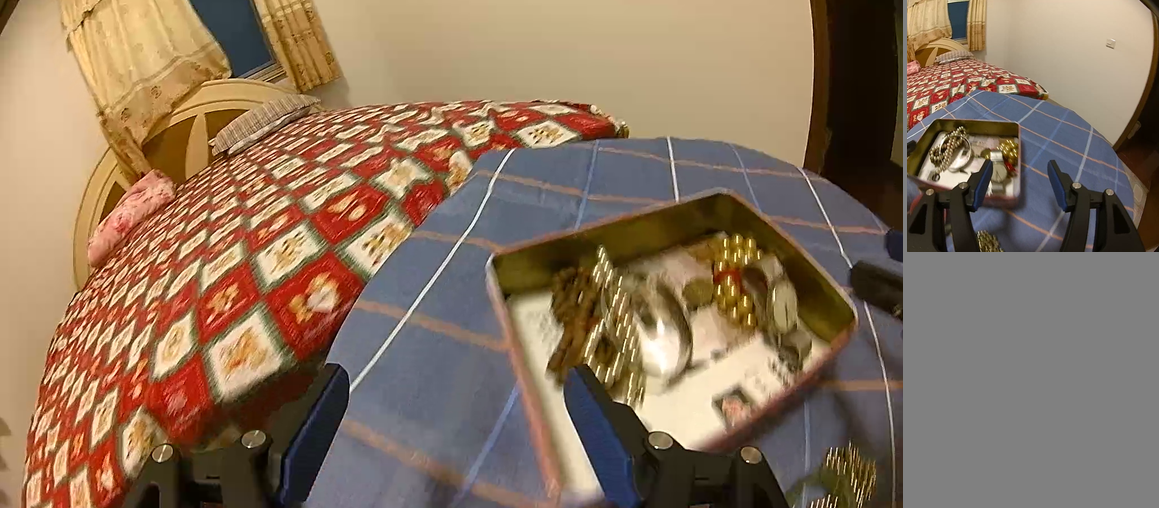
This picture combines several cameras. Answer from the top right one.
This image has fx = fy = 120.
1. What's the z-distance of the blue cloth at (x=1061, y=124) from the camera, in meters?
0.330m
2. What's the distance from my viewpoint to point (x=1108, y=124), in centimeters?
109.7cm
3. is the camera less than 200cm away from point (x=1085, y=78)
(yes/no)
Yes
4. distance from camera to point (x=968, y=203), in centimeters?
5.4cm
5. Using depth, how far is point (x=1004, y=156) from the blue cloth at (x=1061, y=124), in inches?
7.7in
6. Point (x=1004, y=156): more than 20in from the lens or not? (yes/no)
No
